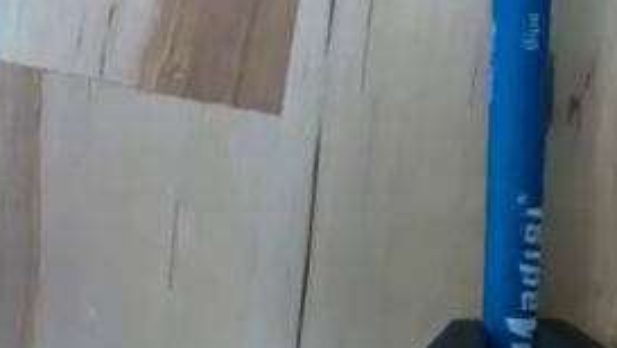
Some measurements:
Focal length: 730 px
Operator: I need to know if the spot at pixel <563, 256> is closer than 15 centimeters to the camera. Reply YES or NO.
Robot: YES.
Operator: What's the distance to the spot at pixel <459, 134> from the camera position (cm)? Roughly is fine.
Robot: It's about 10 centimeters away.
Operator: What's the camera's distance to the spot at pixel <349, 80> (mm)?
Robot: 107 millimeters or so.
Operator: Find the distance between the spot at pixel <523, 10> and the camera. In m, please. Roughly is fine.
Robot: It's about 0.09 meters away.
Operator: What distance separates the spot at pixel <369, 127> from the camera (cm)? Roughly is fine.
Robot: About 11 centimeters.
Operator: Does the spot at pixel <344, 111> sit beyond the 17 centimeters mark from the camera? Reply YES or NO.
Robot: NO.
